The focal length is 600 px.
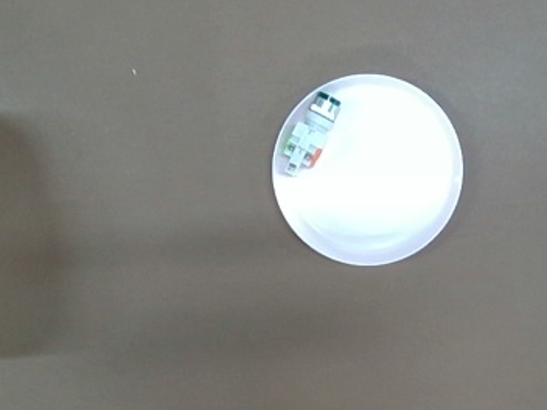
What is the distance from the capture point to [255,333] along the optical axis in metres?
0.630

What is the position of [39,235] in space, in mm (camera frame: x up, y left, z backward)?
(-33, 242, -661)

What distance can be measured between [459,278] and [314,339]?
162 mm

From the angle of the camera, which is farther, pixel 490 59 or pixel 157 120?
pixel 157 120

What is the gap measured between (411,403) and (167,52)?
435 mm

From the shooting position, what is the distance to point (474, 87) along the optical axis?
0.570 metres

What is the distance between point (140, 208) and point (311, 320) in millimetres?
210

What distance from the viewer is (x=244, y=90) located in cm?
61.1

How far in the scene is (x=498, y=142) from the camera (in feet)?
1.871

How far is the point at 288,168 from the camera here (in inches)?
22.63

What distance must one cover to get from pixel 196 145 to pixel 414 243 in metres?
0.239

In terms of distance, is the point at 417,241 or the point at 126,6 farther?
the point at 126,6

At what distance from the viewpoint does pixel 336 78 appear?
23.41 inches

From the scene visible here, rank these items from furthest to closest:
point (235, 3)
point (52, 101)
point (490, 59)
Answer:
point (52, 101) > point (235, 3) > point (490, 59)

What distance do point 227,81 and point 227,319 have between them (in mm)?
242

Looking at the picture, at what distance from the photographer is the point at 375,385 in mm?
612

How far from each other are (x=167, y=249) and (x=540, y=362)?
40.2 cm

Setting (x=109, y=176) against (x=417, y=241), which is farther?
(x=109, y=176)

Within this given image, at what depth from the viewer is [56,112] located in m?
0.646

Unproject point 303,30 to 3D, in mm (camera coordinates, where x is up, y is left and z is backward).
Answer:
(169, -31, -595)

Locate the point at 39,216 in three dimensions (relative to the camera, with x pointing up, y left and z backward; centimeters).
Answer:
(-1.4, 24.1, -66.0)

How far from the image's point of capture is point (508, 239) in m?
0.576

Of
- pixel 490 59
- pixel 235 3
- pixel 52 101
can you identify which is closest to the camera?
pixel 490 59
